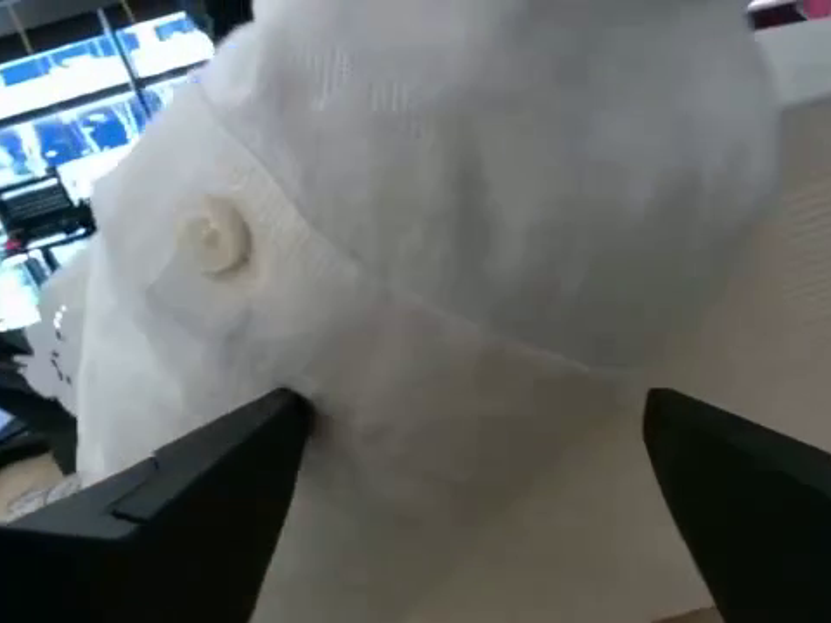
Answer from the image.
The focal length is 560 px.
Distance from the claw tips to the button near (217, 241) is estimated at 59 mm.
